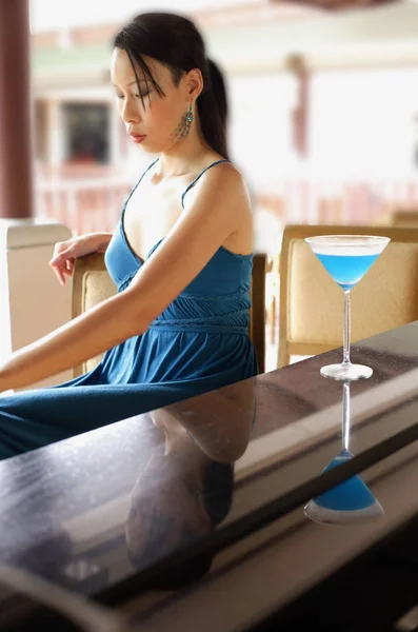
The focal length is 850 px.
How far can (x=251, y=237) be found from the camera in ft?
5.08

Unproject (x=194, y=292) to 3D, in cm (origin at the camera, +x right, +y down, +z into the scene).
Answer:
(-3, -4, 154)

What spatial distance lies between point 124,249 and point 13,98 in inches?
74.3

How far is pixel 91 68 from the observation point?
12.5 metres

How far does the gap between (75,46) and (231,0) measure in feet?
8.60

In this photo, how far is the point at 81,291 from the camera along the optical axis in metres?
1.85

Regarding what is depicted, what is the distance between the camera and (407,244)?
199cm

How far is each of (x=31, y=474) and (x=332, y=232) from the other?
140 cm

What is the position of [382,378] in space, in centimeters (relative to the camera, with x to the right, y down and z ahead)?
(23, 8, 112)

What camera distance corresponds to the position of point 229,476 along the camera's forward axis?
2.51 ft

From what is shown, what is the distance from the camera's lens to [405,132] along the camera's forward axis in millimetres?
12930

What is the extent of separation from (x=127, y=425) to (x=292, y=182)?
7556 mm

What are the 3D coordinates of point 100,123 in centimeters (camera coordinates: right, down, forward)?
(-196, -347, 1537)

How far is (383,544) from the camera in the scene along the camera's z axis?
728 mm

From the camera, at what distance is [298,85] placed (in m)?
12.0

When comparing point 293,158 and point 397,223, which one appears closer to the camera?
point 397,223

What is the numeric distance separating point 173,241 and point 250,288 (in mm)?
375

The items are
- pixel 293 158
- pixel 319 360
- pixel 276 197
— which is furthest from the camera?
pixel 293 158

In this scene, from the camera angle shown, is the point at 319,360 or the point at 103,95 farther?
the point at 103,95

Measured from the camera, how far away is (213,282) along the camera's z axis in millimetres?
1536

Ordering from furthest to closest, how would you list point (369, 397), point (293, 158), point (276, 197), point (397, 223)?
1. point (293, 158)
2. point (276, 197)
3. point (397, 223)
4. point (369, 397)

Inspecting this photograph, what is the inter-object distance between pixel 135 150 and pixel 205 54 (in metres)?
14.5

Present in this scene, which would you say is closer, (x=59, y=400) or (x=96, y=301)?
(x=59, y=400)
